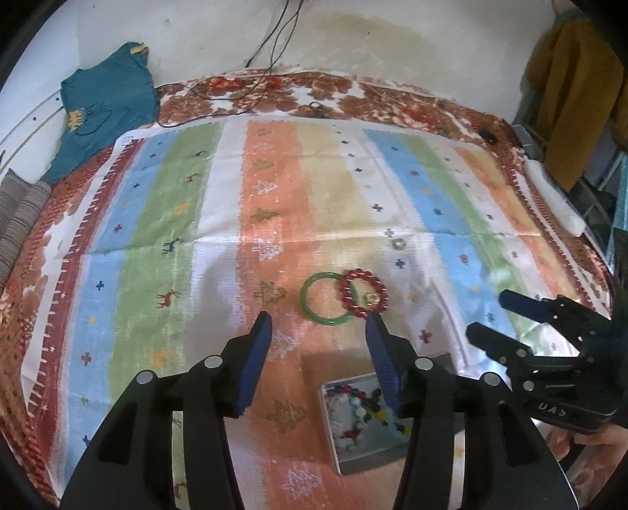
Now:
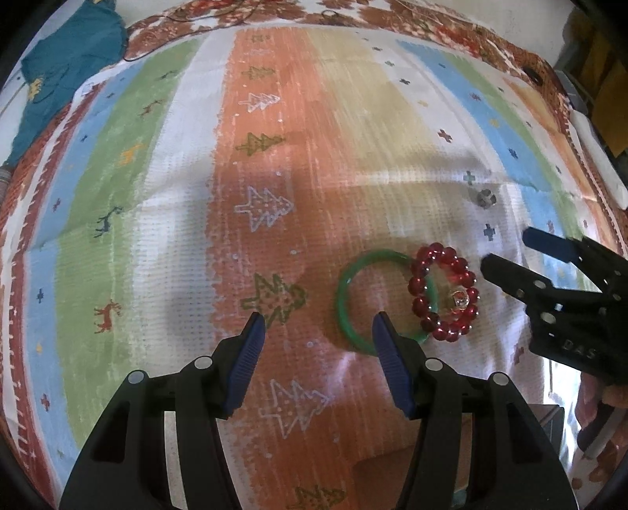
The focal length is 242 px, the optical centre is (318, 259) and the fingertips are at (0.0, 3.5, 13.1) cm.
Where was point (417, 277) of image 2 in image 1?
[347, 287]
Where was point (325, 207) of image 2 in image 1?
[298, 251]
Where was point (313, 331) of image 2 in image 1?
[289, 308]
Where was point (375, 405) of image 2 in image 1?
[324, 351]
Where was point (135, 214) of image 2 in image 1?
[193, 245]
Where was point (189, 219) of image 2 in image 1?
[226, 251]
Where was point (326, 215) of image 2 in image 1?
[299, 255]
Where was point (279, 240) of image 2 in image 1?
[274, 265]
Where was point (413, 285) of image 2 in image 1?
[344, 290]
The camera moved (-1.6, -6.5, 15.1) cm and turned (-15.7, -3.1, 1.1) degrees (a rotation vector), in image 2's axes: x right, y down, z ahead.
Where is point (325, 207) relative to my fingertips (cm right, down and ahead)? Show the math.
Match in image 1: (298, 251)
Lens distortion: small
Corrected for the turn = (298, 251) rotated by (15.7, 3.1, -1.1) degrees = (310, 183)
Parallax in y = 183 − 207 = -24 px
Pixels from centre = 183 − 259 = -76 px
Depth = (focal length × move down − pixels from centre × move ahead) / parallax = (242 × (-6.5) − (-76) × 15.1) / (-24) = (-1573 − (-1147.6)) / (-24) = -425.4 / (-24) = 17.7 cm
Right of the camera = (x − centre x) × depth / focal length = (325 − 318) × 17.7 / 242 = 0.5 cm
Down from the camera = (y − centre y) × depth / focal length = (207 − 259) × 17.7 / 242 = -3.8 cm
From the fingertips = (right, down, depth) − fingertips = (0.5, -3.8, 17.7) − (0.0, 3.5, 13.1) = (0.5, -7.3, 4.6) cm
Between the fingers? no
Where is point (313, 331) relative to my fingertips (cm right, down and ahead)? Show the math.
Match in image 1: (289, 308)
Lens distortion: small
Corrected for the turn = (289, 308) rotated by (15.7, 3.1, -1.1) degrees = (303, 241)
Parallax in y = 241 − 331 = -90 px
Pixels from centre = 241 − 259 = -18 px
Depth = (focal length × move down − pixels from centre × move ahead) / parallax = (242 × (-6.5) − (-18) × 15.1) / (-90) = (-1573 − (-271.8)) / (-90) = -1301.2 / (-90) = 14.5 cm
Right of the camera ≈ -0.3 cm
Down from the camera ≈ 4.5 cm
From the fingertips = (right, down, depth) − fingertips = (-0.3, 4.5, 14.5) − (0.0, 3.5, 13.1) = (-0.3, 1.0, 1.4) cm
Between the fingers? maybe
